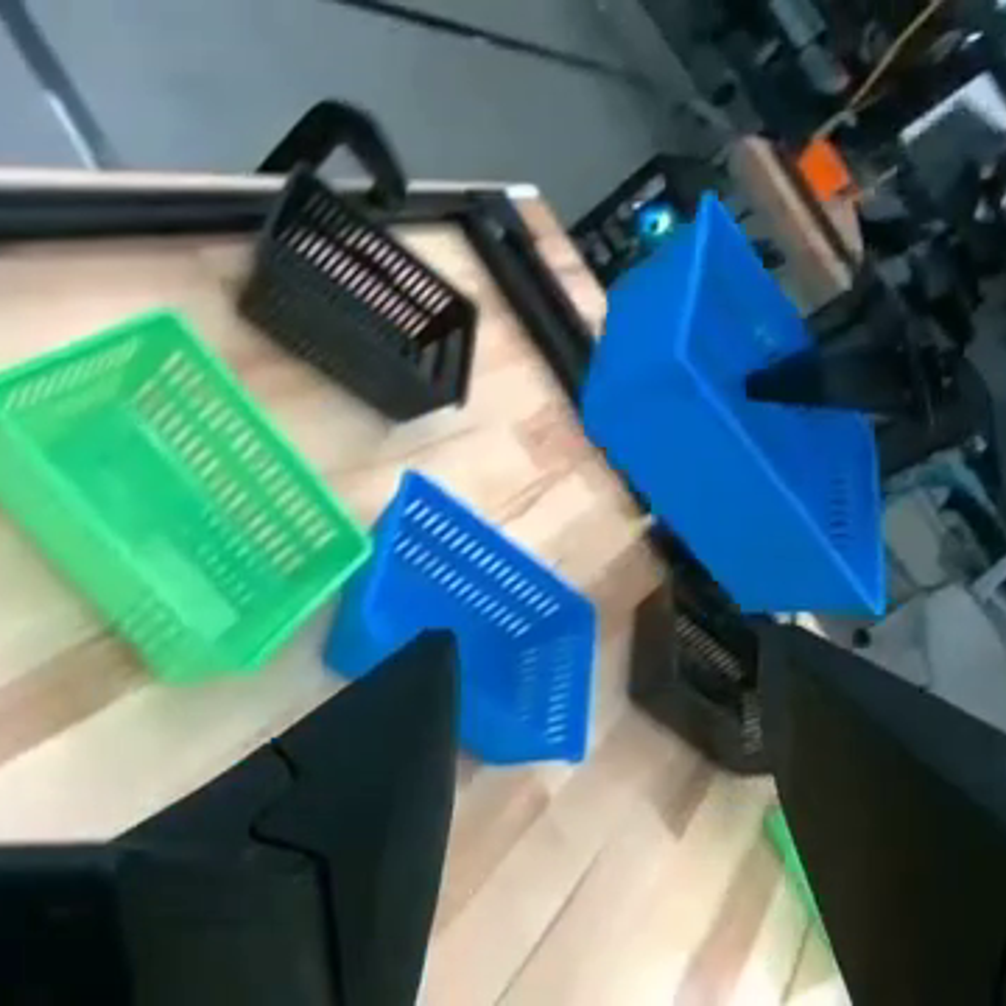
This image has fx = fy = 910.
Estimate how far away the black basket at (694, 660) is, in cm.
75.3
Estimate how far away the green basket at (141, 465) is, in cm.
41.9
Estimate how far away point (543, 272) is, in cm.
83.1
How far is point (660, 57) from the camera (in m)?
4.983
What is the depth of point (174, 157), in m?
1.869
